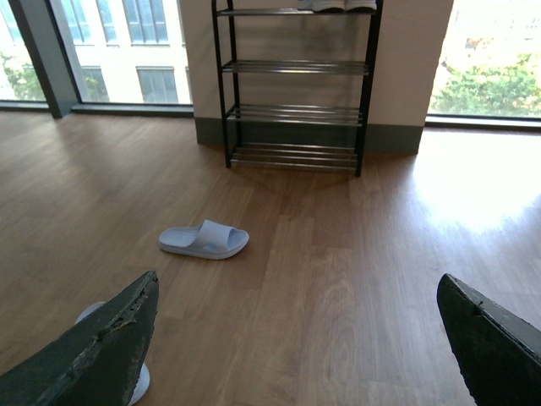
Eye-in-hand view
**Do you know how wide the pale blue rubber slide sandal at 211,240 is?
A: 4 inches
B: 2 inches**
A

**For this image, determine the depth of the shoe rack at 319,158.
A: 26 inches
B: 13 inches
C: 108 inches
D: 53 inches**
D

